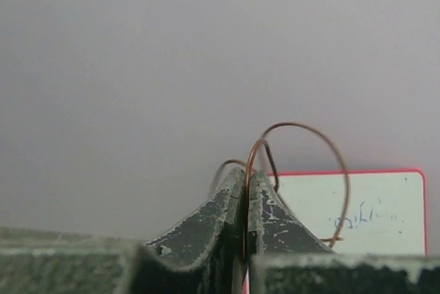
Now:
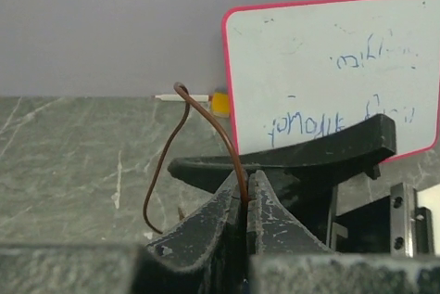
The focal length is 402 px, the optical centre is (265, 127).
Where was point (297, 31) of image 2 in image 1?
[302, 195]
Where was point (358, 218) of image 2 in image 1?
moved
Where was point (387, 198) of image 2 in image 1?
moved
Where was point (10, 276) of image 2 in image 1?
on the gripper
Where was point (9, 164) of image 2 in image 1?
hidden
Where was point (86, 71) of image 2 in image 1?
[123, 215]
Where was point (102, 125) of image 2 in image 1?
hidden
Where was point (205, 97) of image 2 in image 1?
hidden
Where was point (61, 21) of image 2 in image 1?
[115, 173]
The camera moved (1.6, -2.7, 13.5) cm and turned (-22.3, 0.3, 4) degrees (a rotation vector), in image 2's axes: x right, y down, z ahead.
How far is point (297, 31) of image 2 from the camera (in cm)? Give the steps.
Match in image 1: (302, 195)
Lens distortion: small
Corrected for the turn = (302, 195) rotated by (22.3, -0.3, -4) degrees = (299, 34)
Shift in y = 34 - 31 = 3 px, too small to triangulate
Depth by eye: about 60.1 cm
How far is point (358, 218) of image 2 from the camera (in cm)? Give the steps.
Match in image 1: it moved, so can't triangulate
Depth by eye: about 21.3 cm
